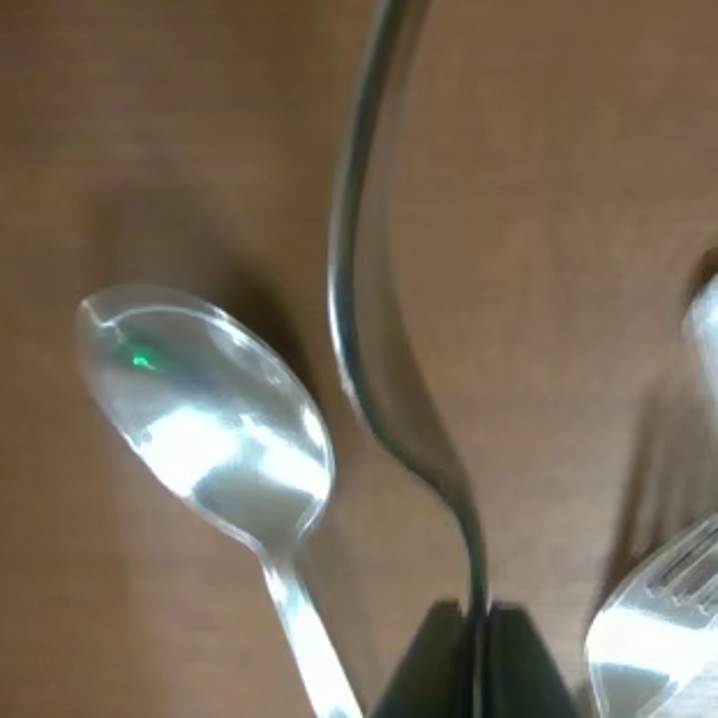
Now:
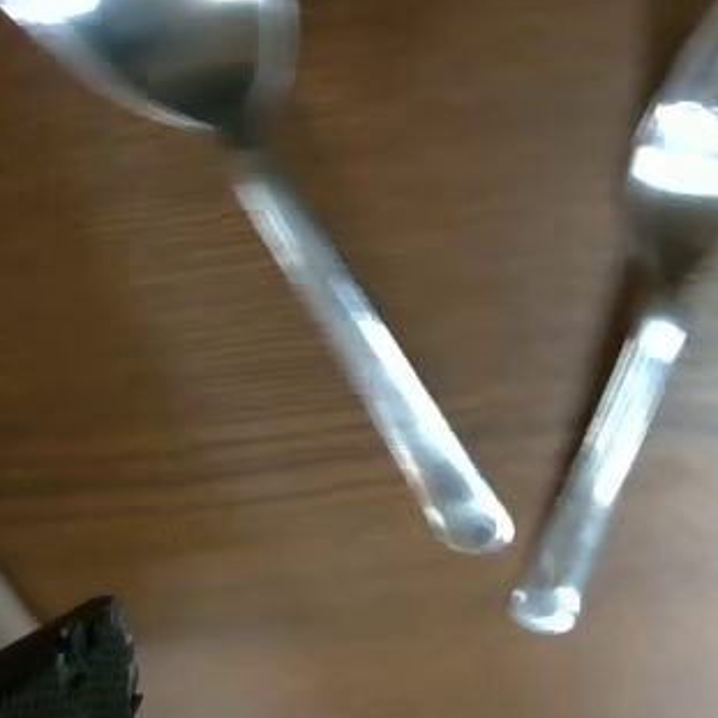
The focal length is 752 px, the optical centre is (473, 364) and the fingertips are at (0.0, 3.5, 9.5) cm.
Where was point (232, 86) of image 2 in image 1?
[281, 522]
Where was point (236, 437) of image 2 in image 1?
out of view
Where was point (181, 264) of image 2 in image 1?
[206, 630]
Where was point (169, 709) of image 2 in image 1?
out of view
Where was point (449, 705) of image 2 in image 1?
out of view
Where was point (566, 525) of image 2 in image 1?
out of view
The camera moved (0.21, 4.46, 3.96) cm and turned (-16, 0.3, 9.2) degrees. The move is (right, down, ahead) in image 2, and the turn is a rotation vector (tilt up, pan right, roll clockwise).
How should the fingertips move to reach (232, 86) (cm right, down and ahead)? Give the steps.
Match in image 1: (281, 522)
Lens distortion: small
Without the rotation = (281, 522) rotated by (16, -0.3, -9.2) degrees = (292, 339)
Shift in y = 339 − 86 = 253 px
Pixels from centre = 339 − 364 = -25 px
Depth = (focal length × move down − pixels from centre × move ahead) / shift = (752 × 4.46 − (-25) × 3.96) / 253 = (3353.92 − (-99)) / 253 = 3452.92 / 253 = 13.6 cm
Right of the camera = (x − centre x) × depth / focal length = (232 − 473) × 13.6 / 752 = -4.4 cm
Down from the camera = (y − centre y) × depth / focal length = (86 − 364) × 13.6 / 752 = -5.0 cm
From the fingertips = (right, down, depth) − fingertips = (-4.4, -5.0, 13.6) − (0.0, 3.5, 9.5) = (-4.4, -8.5, 4.1) cm
Between the fingers? no
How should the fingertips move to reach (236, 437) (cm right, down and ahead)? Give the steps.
Match in image 1: out of view, so can't triangulate
Estimated depth ≈ 19.1 cm
Right of the camera = (x − centre x) × depth / focal length = (236 − 473) × 19.1 / 752 = -6.0 cm
Down from the camera = (y − centre y) × depth / focal length = (437 − 364) × 19.1 / 752 = 1.9 cm
From the fingertips = (right, down, depth) − fingertips = (-6.0, 1.9, 19.1) − (0.0, 3.5, 9.5) = (-6.0, -1.6, 9.6) cm
Between the fingers? no
